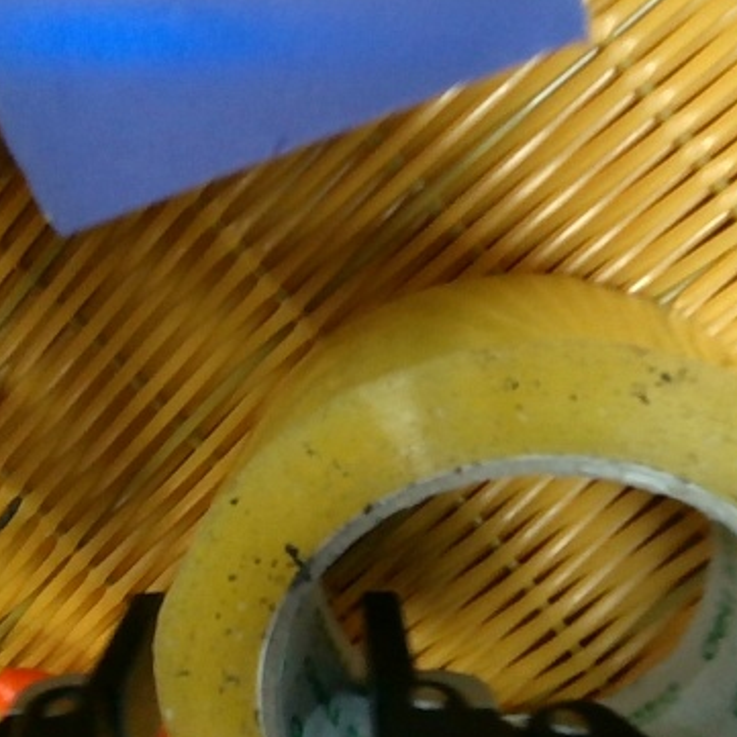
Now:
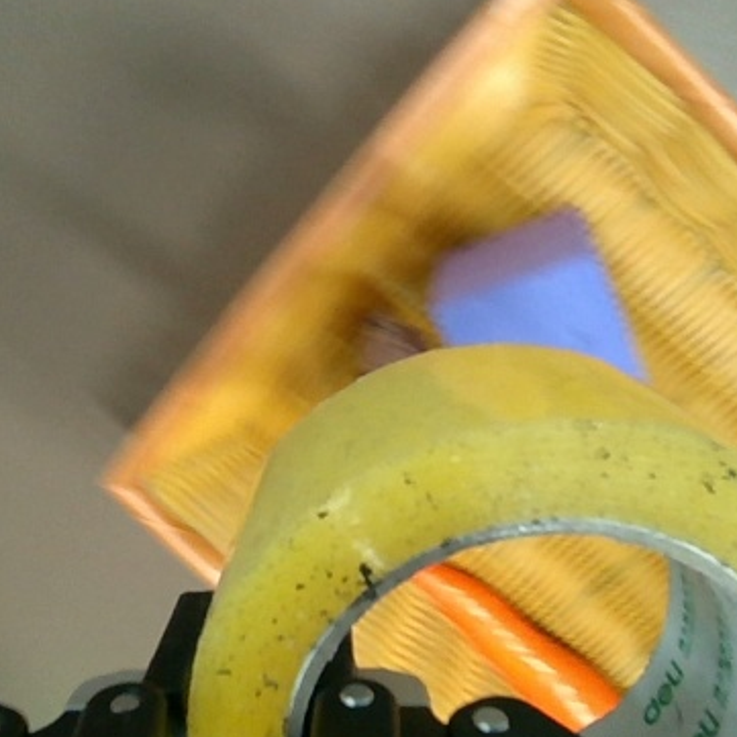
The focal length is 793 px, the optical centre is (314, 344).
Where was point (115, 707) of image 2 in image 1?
on the gripper
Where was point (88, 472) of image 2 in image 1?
out of view
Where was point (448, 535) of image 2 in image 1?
moved
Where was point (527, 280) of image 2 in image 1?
out of view
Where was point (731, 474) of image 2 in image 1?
moved
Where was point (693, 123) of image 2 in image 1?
out of view
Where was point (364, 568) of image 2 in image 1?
moved
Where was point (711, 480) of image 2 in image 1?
moved
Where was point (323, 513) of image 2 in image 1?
moved
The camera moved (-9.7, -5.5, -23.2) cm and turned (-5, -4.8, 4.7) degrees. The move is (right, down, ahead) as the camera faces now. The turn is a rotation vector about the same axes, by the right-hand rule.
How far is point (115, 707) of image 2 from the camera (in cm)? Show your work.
Match in image 1: it moves with the camera, so can't triangulate
Depth by eye ≈ 11.5 cm
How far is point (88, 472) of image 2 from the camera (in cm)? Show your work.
Match in image 1: out of view, so can't triangulate
Depth by eye ≈ 42.7 cm
